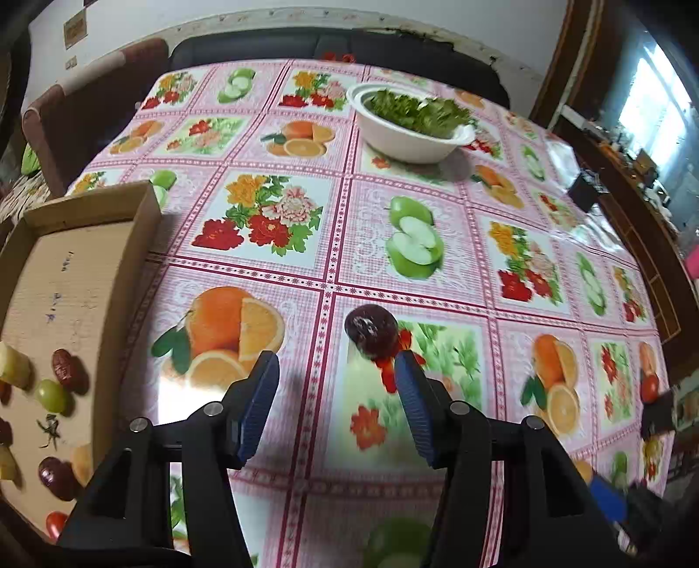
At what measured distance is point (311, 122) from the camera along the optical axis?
0.29 metres

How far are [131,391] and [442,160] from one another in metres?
0.37

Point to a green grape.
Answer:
(51,395)

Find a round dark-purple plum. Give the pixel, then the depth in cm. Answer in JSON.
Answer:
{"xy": [371, 329], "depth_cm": 14.0}

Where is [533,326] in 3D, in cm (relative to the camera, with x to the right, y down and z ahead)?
(16.0, 3.2, 17.4)

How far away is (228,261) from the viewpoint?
6.95 inches

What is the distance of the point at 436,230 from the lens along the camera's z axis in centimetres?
21.3

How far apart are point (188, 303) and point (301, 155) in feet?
0.59

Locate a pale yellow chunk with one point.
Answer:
[12, 371]

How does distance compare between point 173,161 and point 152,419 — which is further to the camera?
point 173,161

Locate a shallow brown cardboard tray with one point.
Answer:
(87, 209)

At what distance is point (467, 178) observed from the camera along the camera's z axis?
268 mm

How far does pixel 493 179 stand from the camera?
0.28 metres

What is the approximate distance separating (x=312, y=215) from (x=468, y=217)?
0.485 feet

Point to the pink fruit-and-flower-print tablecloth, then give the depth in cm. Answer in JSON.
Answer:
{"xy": [332, 218], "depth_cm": 20.6}

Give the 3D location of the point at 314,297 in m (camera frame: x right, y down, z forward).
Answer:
(-0.014, 0.007, 0.169)

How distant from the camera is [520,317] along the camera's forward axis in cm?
17.8

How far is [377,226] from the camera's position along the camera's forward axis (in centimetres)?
20.8

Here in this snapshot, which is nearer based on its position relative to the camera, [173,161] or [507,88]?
[173,161]

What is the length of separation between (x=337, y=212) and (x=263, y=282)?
8.4cm

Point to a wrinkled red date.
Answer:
(65,363)

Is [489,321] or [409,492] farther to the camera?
[489,321]

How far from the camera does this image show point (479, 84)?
938 millimetres
